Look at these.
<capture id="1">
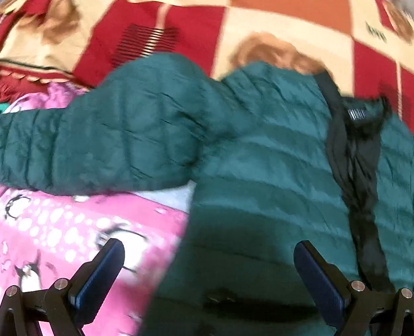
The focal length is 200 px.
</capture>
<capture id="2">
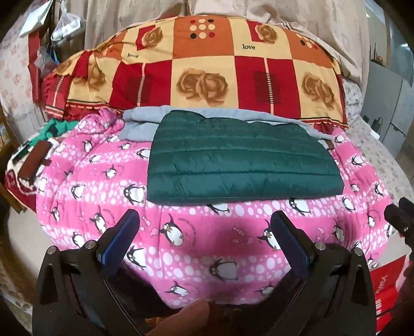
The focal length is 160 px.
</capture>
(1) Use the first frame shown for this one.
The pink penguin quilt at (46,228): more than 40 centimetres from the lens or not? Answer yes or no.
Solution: No.
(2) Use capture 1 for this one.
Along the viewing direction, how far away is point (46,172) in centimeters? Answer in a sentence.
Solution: Point (46,172) appears at a camera distance of 21.8 centimetres.
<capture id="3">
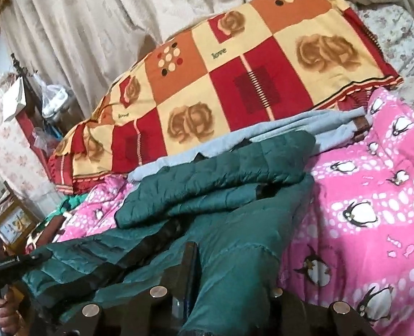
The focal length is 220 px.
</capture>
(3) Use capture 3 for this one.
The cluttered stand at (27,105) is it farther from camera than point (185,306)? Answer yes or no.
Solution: Yes.
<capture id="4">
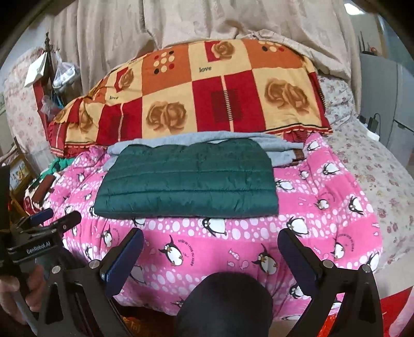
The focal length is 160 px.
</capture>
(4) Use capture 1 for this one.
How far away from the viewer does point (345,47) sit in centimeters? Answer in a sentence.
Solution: The distance from the camera to point (345,47) is 28.5 centimetres.
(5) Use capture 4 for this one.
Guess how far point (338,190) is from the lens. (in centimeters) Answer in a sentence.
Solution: From where the picture was taken, point (338,190) is about 29.7 centimetres away.
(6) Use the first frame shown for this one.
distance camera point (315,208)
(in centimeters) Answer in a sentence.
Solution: The distance between the lens and point (315,208) is 21.2 centimetres.
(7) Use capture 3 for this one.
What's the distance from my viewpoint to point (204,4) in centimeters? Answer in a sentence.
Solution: From the lens, point (204,4) is about 80.4 centimetres away.
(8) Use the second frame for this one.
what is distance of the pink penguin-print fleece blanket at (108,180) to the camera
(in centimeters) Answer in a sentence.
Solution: The z-distance from the camera to the pink penguin-print fleece blanket at (108,180) is 34.2 centimetres.
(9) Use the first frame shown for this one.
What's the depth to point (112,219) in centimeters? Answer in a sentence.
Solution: The image puts point (112,219) at a depth of 19.5 centimetres.
